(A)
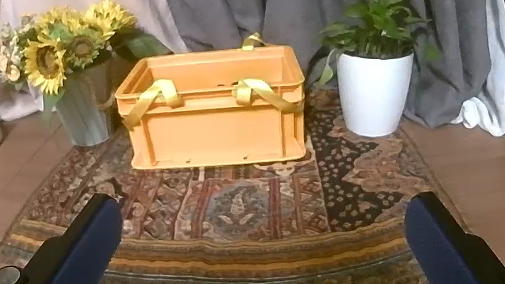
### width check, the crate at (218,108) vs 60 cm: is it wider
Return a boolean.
false

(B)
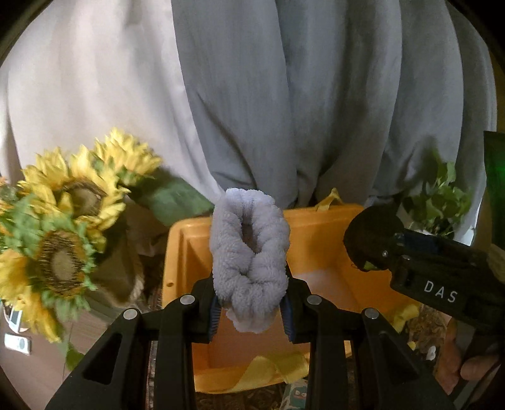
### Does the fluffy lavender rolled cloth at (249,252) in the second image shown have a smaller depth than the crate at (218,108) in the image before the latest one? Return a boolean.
true

